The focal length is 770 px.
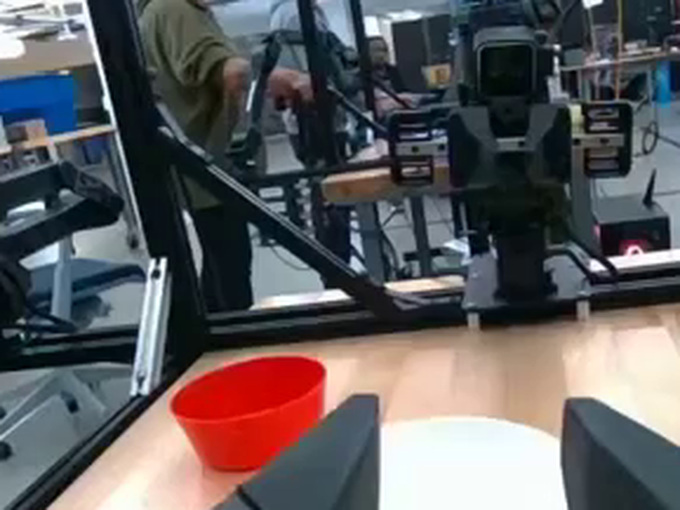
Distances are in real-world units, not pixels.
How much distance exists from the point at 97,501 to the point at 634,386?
1.317ft

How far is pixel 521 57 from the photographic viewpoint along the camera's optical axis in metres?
0.585

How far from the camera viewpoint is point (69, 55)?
14.158 feet

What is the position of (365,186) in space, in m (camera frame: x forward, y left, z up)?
(2.018, -0.073, 0.176)

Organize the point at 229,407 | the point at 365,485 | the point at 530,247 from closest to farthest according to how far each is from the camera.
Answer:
the point at 365,485 → the point at 229,407 → the point at 530,247

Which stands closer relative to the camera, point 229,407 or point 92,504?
point 92,504

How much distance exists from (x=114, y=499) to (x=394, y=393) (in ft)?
0.754

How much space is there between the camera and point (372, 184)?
2017 millimetres

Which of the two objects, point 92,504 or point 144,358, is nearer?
point 92,504

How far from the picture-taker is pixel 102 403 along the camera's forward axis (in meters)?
0.815

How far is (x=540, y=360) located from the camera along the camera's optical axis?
25.18 inches

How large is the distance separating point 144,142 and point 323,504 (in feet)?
2.448

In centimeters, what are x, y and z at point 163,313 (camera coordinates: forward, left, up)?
(78.6, 17.5, -6.1)

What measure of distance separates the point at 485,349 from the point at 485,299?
0.075 meters

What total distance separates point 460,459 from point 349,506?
0.356 metres

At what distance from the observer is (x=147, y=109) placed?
2.526 ft

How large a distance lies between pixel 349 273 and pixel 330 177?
4.285ft

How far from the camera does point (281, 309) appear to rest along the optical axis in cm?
86.0

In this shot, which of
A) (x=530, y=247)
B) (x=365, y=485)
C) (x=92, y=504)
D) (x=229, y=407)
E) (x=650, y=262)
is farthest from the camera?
(x=650, y=262)

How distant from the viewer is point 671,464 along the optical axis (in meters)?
0.078

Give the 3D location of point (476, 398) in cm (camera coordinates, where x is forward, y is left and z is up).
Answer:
(59.1, -10.9, -11.4)

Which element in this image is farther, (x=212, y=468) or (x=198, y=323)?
(x=198, y=323)

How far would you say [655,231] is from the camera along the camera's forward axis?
251.0 centimetres
